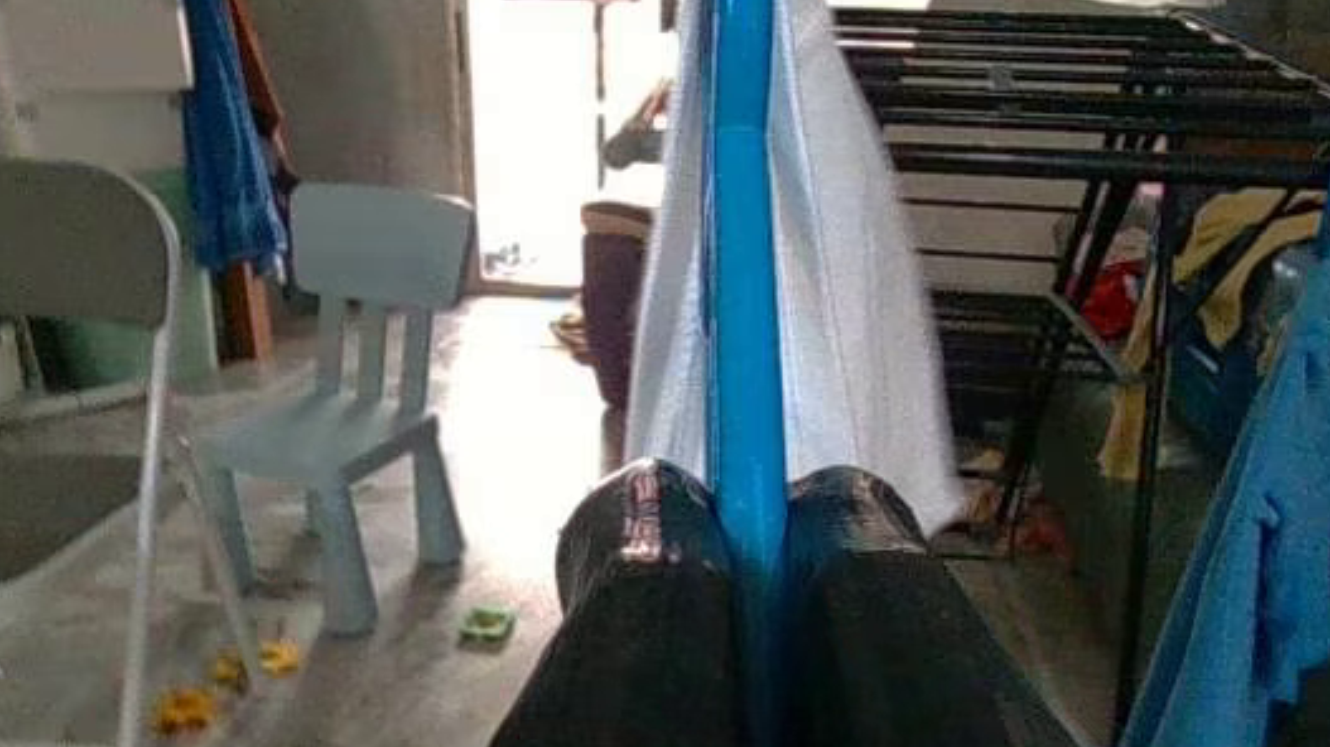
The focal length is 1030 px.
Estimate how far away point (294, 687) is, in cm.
142.9
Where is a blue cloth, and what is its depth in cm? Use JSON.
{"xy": [1253, 617], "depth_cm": 66.1}
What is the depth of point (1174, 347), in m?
1.193
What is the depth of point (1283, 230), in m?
1.085
